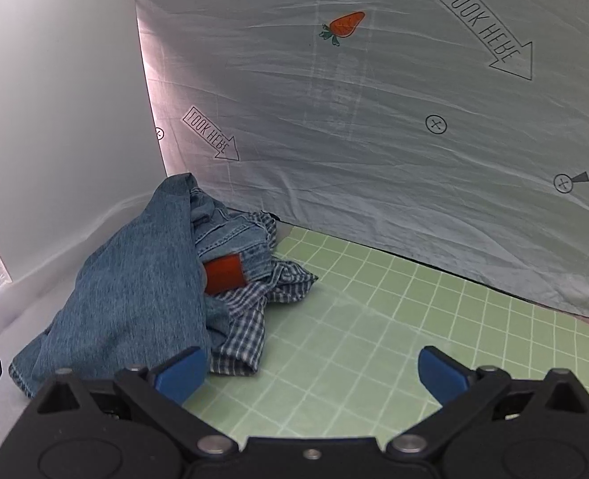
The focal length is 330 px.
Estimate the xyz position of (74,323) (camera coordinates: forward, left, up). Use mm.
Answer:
(266, 217, -76)

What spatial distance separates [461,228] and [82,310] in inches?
19.01

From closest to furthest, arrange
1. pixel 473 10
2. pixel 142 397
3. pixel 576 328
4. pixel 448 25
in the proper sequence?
pixel 142 397 → pixel 473 10 → pixel 448 25 → pixel 576 328

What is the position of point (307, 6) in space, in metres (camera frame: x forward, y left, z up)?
(0.362, -0.011, 0.309)

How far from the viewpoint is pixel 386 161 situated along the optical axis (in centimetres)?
45.9

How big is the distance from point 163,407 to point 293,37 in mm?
467

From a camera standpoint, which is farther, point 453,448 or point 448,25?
point 448,25

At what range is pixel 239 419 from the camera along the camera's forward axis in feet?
0.930

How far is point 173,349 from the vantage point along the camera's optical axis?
257 millimetres

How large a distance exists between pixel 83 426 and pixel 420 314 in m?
0.395

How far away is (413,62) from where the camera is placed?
0.349 metres

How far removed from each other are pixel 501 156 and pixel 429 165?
104 mm

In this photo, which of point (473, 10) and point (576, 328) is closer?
point (473, 10)

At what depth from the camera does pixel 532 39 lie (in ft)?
0.802

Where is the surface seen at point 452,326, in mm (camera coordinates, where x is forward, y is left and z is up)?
(365, -193, -105)

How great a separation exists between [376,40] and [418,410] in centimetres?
42.4

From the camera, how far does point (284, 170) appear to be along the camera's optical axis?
56.5 cm

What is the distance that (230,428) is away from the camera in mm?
276

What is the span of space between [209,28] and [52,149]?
32.0 cm

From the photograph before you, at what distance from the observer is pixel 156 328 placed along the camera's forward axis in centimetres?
26.7

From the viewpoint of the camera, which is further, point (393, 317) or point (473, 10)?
point (393, 317)

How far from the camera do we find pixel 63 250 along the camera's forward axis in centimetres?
47.0

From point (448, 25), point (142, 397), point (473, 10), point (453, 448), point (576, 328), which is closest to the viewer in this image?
point (453, 448)
